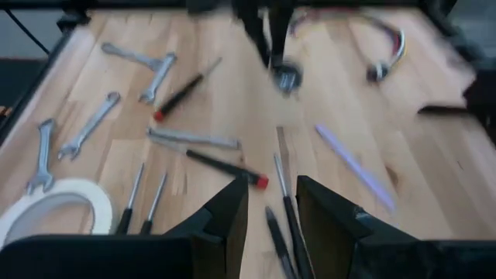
To tow the white tape roll near (74,190) farther from the red cap near (262,182), which way should the robot drag it, right or left?
Answer: left
After a horizontal flip of the image, would the red cap near (262,182) sit on the right side of the white tape roll near (74,190)?
Answer: no
Ranked by vertical place in the image, with rank 1 nearest the top edge, which of the red cap near (262,182) or the black-handled screwdriver near (147,225) has the lower-numbered rank?
Answer: the red cap
